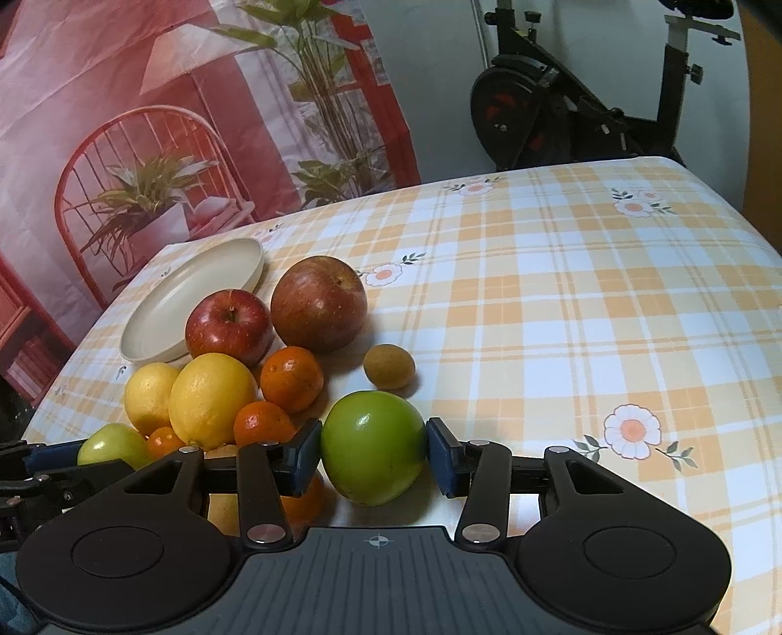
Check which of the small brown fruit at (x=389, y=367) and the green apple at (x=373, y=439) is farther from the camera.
The small brown fruit.

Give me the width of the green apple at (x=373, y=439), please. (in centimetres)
3.8 cm.

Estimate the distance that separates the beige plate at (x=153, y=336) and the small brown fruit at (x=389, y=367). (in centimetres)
31.2 cm.

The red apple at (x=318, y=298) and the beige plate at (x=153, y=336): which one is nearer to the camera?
The red apple.

